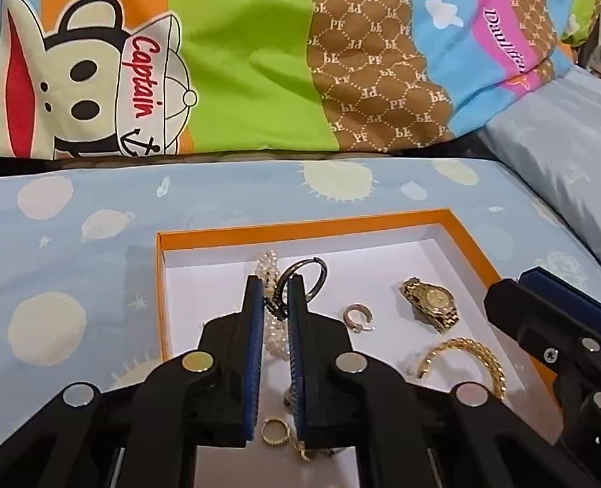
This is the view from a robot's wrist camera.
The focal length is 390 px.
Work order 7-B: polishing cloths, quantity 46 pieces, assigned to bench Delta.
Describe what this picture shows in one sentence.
A black robotic gripper holds a dark ring-shaped item above a shallow white box with an orange rim that contains several pieces of jewellery, with colourful cartoon-print fabric behind it.
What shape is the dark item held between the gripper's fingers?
A looped ring shape
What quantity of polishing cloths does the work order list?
The work order lists 46 pieces.
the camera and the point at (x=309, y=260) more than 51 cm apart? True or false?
false
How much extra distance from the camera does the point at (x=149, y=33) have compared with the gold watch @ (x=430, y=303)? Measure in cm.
7.4 cm
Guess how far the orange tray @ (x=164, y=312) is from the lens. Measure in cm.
18.9 cm
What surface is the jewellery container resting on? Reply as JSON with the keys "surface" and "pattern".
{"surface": "light blue fabric", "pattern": "pale spots and small shapes"}
